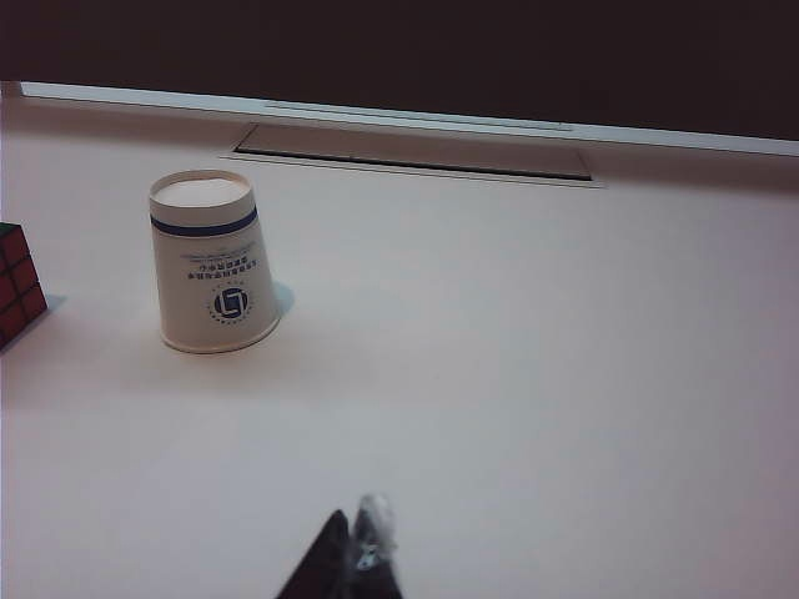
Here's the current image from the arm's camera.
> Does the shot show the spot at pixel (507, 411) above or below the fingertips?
above
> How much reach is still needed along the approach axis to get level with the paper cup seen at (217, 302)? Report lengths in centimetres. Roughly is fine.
20
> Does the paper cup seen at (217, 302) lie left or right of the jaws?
left
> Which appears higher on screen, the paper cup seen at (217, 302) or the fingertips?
the paper cup seen at (217, 302)
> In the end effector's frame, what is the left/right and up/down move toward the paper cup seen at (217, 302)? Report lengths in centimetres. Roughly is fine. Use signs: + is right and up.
-10, -9
